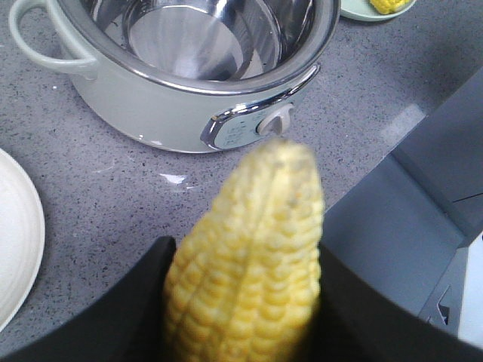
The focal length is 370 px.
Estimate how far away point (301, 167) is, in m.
0.084
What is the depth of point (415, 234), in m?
1.439
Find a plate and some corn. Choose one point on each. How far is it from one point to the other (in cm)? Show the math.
Plate: pixel (23, 224), depth ≈ 31.8 cm
Corn: pixel (240, 305), depth ≈ 8.1 cm
Gap across the image ≈ 17.8 cm
Depth gap = 31.8 - 8.1 = 23.7 cm
Distance = √(gap across the image² + depth gap²) = √(17.8² + 23.7²) = 29.6 cm
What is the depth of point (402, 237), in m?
1.423
